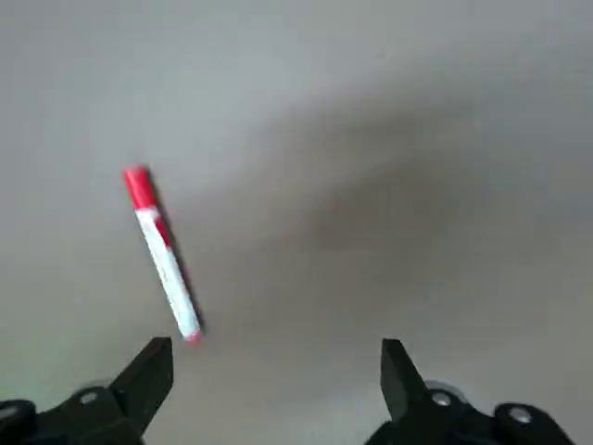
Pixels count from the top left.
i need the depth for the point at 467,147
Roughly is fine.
About 25 cm.
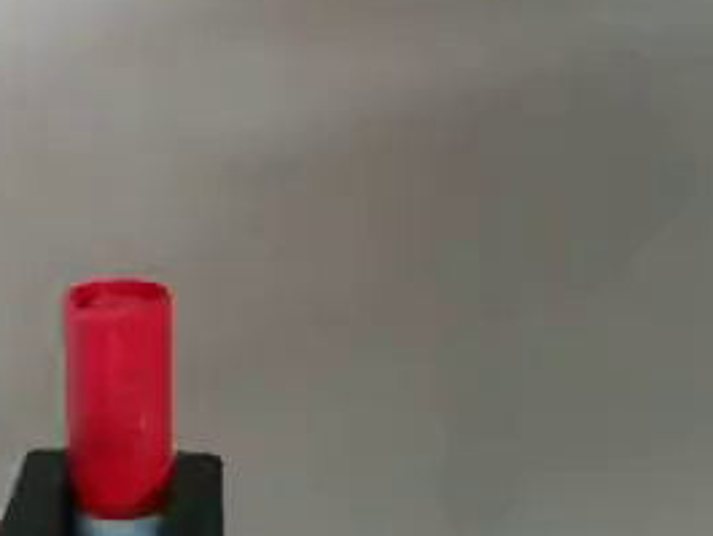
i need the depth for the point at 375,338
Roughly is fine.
About 29 cm.
